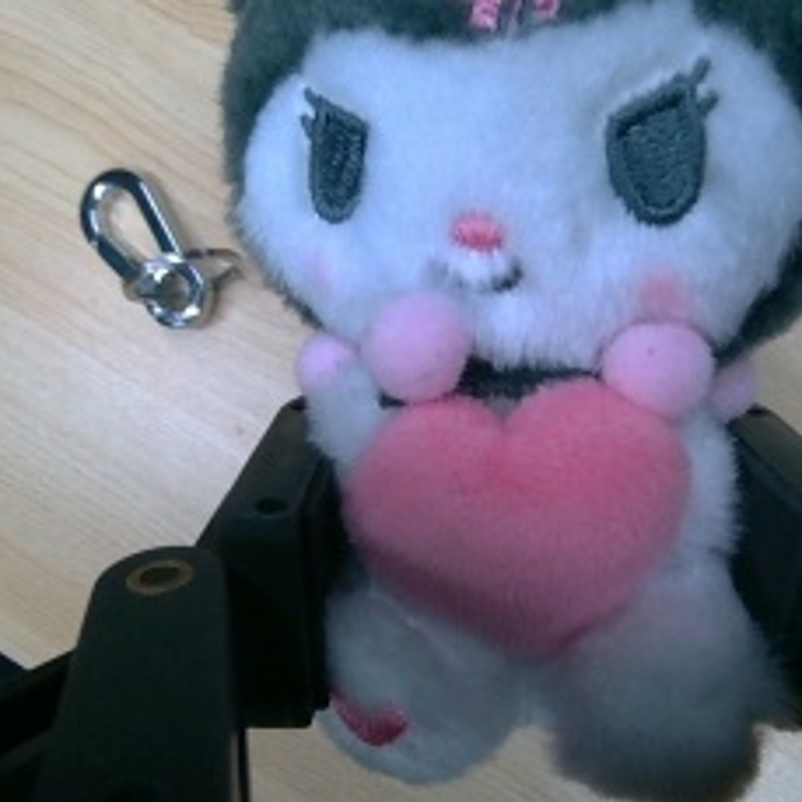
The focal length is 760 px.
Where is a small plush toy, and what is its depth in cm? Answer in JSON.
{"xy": [565, 187], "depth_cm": 7.0}
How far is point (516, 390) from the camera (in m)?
0.079
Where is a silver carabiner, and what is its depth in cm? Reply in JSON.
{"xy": [173, 281], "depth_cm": 19.8}
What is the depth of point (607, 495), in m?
0.073
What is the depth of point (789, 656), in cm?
7.8
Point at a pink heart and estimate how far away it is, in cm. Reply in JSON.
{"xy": [513, 513], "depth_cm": 7.4}
